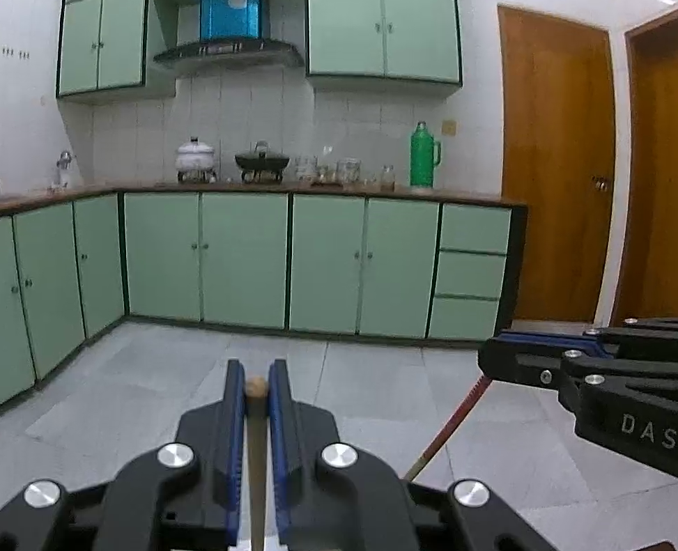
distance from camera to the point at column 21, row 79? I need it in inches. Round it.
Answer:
Close to 67 in.
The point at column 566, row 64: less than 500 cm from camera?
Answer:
yes
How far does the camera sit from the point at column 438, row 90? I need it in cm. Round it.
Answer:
Around 215 cm.
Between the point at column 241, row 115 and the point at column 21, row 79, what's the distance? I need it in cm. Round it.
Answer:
Approximately 137 cm.
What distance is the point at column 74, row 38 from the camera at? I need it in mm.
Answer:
It's roughly 1938 mm from the lens.
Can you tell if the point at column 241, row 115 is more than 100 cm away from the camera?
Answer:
yes
